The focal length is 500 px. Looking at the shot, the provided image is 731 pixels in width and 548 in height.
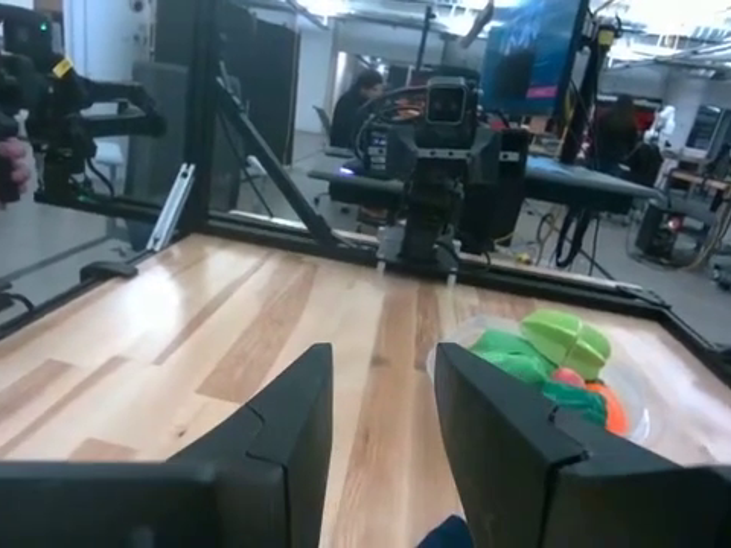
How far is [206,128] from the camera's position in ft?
2.398

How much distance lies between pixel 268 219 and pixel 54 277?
2196mm

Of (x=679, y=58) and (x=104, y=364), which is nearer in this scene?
(x=104, y=364)

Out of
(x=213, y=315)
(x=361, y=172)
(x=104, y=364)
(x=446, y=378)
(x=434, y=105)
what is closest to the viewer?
(x=446, y=378)

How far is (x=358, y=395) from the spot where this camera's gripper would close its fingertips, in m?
0.340

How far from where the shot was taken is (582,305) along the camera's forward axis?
761 millimetres

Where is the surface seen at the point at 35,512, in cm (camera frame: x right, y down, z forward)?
(-2.4, 1.8, 3.5)

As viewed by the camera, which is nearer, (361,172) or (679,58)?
(361,172)

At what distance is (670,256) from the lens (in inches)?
187.89

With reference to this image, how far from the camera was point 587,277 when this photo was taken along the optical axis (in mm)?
852

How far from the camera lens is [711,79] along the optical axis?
466.2cm

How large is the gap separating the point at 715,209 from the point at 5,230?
5650 millimetres

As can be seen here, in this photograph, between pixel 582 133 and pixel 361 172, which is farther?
pixel 582 133

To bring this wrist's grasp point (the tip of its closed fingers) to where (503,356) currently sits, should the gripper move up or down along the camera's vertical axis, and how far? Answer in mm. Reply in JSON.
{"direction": "down", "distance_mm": 48}

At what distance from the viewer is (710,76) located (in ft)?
15.290

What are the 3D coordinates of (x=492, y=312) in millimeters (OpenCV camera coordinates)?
(170, 52, 679)

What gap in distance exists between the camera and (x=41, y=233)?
3046 mm

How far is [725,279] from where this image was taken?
419.8cm

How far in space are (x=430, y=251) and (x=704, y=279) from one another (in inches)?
185.21

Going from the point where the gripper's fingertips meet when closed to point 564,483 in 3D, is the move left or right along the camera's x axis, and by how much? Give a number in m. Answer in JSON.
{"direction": "right", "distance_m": 0.018}

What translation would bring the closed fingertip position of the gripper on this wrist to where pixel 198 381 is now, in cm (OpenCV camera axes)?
(-14.7, 7.2, 30.5)

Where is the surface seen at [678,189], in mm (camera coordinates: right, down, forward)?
(3012, -816, 4927)

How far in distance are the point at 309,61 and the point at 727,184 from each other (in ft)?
12.368

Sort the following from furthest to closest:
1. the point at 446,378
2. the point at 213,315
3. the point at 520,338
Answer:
the point at 213,315, the point at 520,338, the point at 446,378

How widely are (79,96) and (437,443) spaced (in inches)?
30.74

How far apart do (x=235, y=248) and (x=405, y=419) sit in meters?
0.436

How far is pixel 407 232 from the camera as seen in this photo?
2.521 ft
